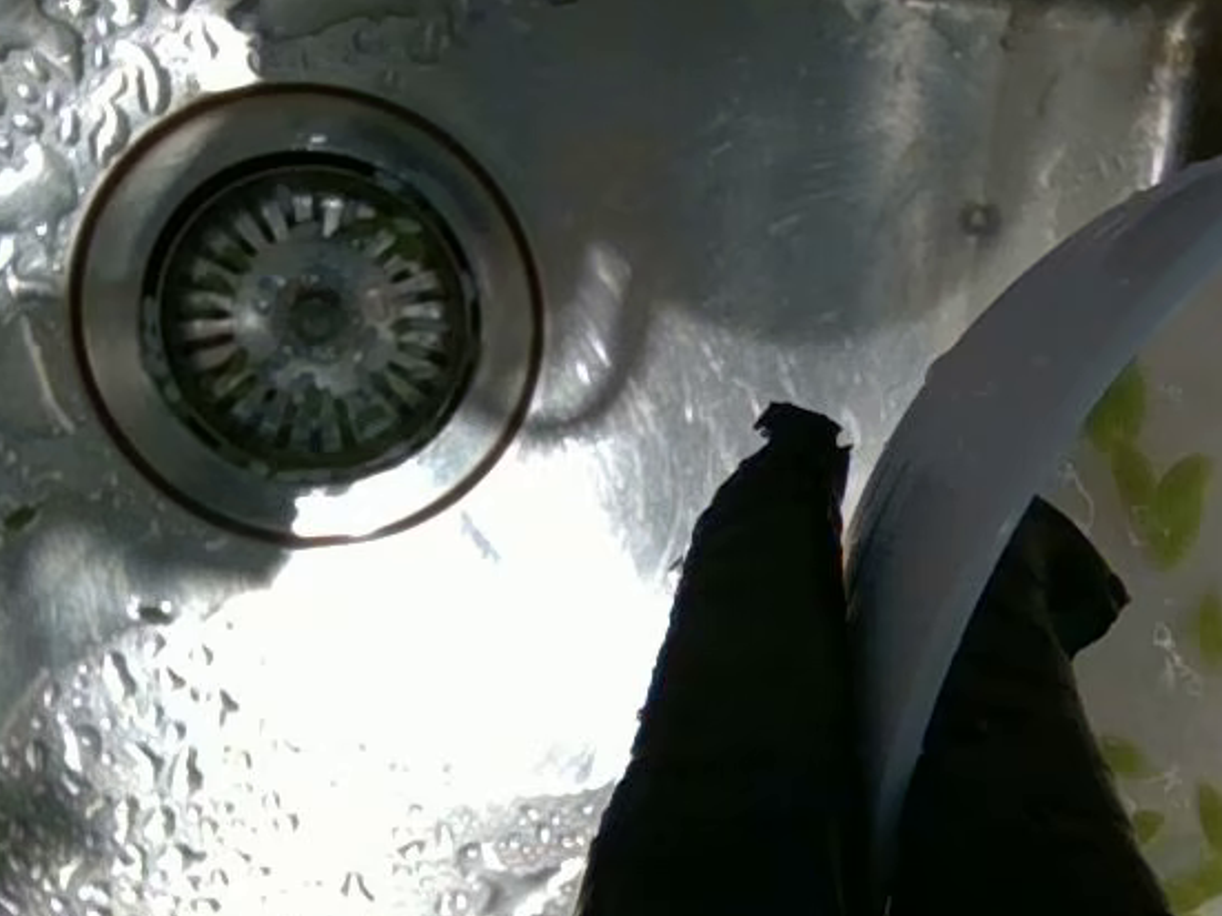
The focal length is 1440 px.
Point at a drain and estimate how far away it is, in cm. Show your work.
Pixel: (304, 280)
Opposite edges: (74, 316), (537, 316)
Size in pixels = 537 − 74 = 463 px
Real size ≈ 12.0 cm
Depth = focal length × real size / size in pixels = 1440 × 12.0 / 463 = 37.3 cm
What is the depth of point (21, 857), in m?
0.397
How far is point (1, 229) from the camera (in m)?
0.357
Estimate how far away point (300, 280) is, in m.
0.385
